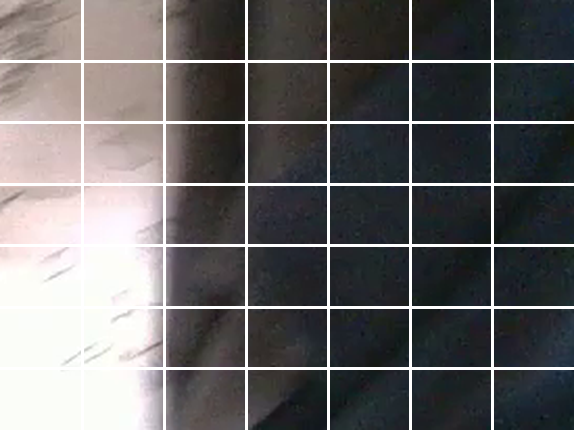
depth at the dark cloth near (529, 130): 10.0 centimetres.
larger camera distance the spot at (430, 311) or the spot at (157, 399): The spot at (157, 399).
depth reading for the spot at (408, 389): 10.0 centimetres.
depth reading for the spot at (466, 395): 9.9 centimetres.
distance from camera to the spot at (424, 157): 9.9 centimetres.
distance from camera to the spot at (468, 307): 10.1 centimetres.
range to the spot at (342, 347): 10.1 centimetres.
